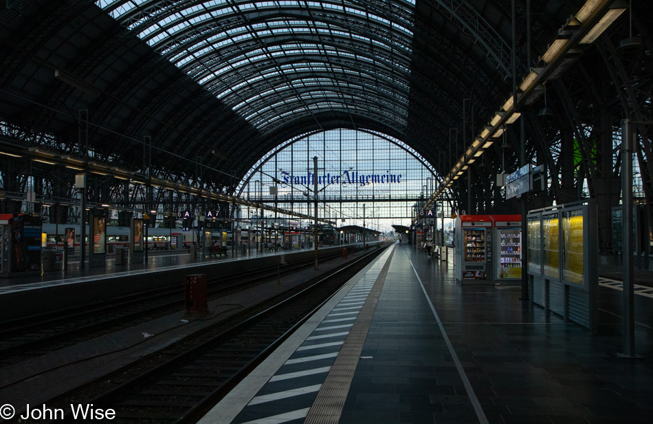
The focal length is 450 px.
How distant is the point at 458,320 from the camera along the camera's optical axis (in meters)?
10.2

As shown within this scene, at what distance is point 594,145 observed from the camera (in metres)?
23.4

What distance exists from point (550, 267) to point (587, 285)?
2.21m

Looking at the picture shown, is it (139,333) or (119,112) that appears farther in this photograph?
(119,112)

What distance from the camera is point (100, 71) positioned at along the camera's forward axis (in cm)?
3919

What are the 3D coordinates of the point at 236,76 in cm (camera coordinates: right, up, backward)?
(-988, 1488, -4966)

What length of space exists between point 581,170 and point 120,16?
33089mm

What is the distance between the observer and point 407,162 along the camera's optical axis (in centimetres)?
7825

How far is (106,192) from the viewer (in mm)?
51312

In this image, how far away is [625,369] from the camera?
6.29 m

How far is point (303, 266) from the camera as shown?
123 feet

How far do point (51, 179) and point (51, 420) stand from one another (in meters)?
45.9

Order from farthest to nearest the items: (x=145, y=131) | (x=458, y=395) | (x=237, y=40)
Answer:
1. (x=145, y=131)
2. (x=237, y=40)
3. (x=458, y=395)

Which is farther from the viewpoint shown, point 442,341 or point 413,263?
point 413,263

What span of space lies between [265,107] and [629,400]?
61.7m

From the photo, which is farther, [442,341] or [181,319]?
[181,319]

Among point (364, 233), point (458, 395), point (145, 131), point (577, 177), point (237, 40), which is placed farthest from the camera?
point (364, 233)

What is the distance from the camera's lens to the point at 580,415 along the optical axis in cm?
471

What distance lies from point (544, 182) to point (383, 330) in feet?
19.0

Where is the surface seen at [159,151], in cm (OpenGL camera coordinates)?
(-2089, 754, -5647)

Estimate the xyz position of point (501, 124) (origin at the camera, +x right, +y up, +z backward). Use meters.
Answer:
(6.30, 3.15, -16.22)

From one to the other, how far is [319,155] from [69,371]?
7274cm

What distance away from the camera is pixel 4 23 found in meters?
26.6
